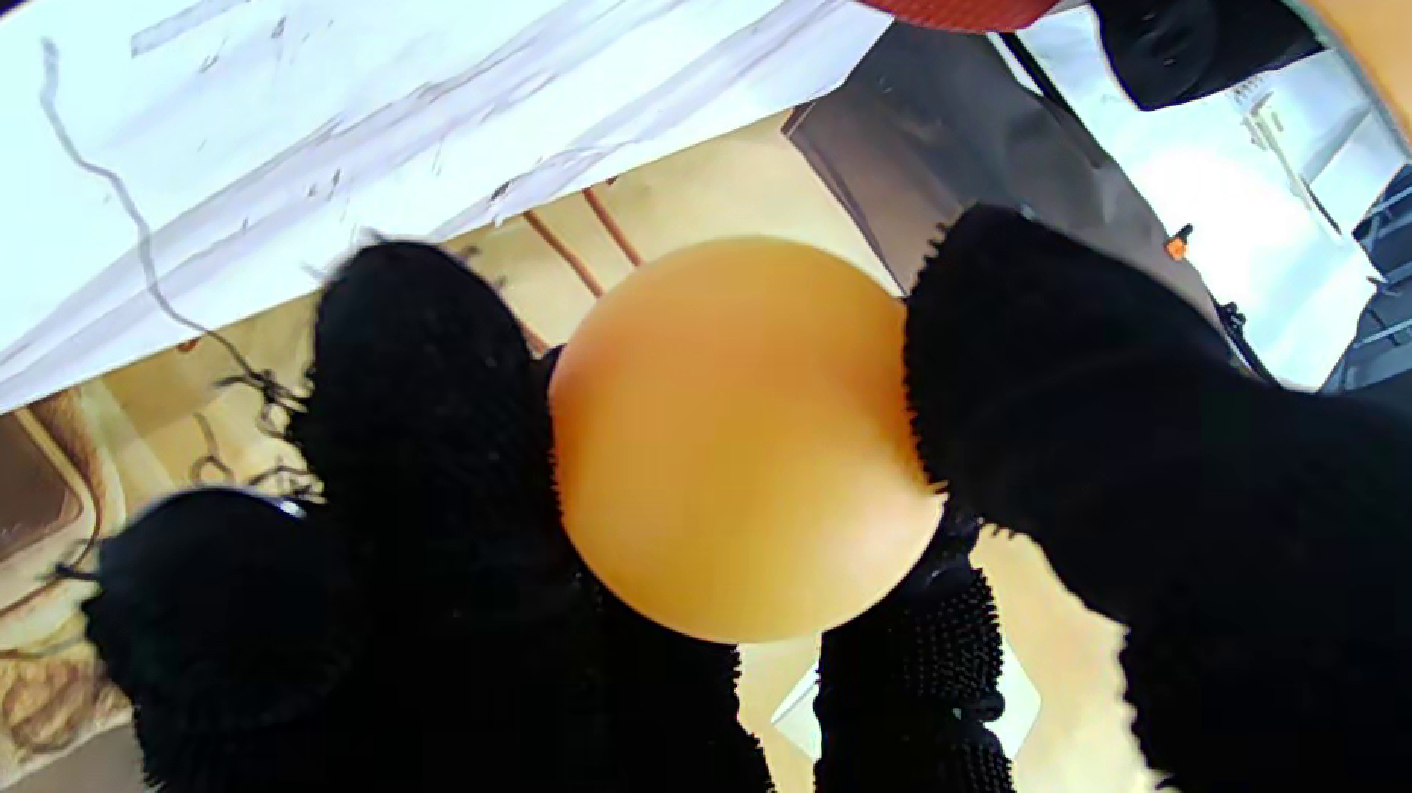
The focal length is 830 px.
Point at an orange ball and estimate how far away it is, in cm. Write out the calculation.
Location: (751, 506)
Endpoints: (557, 476), (906, 409)
Size in pixels = √((906 - 557)² + (476 - 409)²) = 355 px
Physical size ≈ 3.9 cm
Depth = focal length × physical size / size in pixels = 830 × 3.9 / 355 = 9.1 cm
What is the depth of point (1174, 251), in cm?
112.3
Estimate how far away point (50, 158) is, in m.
0.290
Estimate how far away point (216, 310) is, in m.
0.438
